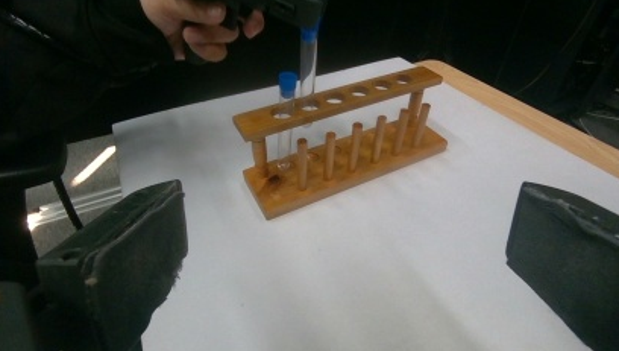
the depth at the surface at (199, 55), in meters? Depth: 0.323 meters.
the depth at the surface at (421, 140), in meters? Depth: 0.400 meters.
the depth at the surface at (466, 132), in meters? Depth: 0.437 meters.
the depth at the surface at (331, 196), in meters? Depth: 0.351 meters.
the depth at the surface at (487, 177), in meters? Depth: 0.372 meters.
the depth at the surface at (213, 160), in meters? Depth: 0.400 meters.
